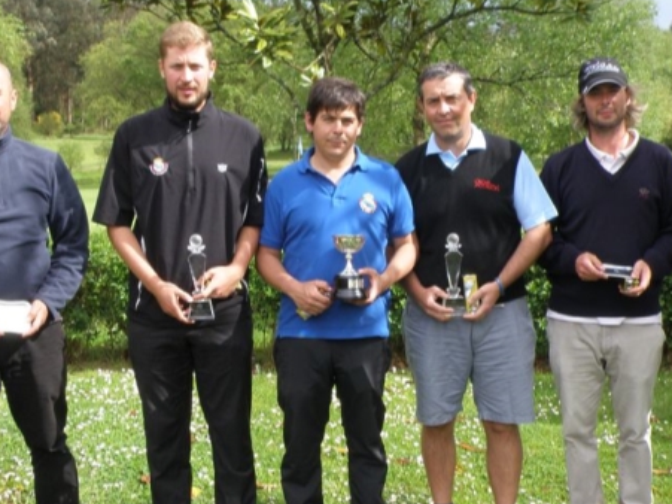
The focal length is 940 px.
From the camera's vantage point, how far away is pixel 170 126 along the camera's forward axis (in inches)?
177

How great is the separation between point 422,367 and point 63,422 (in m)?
1.79

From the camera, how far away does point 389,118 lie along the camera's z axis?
16055mm

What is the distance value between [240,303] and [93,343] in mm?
5553

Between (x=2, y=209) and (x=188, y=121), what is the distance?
930 millimetres

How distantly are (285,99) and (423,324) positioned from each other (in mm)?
16037

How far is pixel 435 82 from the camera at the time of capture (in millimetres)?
4526

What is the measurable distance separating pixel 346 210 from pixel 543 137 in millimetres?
14985

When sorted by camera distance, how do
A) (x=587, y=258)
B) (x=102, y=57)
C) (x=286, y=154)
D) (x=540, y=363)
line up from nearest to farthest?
(x=587, y=258)
(x=540, y=363)
(x=286, y=154)
(x=102, y=57)

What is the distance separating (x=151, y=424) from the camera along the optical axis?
4600 millimetres

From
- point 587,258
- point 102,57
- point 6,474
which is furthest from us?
point 102,57

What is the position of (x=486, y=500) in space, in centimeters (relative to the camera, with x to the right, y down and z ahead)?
(89, 148, 555)

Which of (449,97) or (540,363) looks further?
(540,363)

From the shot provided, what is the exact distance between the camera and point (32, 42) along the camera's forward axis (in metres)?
76.8

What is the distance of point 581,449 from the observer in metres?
4.68

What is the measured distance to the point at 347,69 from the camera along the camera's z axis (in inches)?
538

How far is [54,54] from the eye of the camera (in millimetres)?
79783

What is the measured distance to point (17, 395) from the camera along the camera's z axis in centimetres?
450

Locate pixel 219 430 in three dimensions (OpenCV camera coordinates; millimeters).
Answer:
(-562, 864, 4610)

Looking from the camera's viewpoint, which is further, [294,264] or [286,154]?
[286,154]

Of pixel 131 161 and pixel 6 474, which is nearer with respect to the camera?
pixel 131 161

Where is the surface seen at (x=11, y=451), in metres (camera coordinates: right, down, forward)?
(-2.17, 1.34, 6.46)

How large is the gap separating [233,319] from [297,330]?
1.01 feet
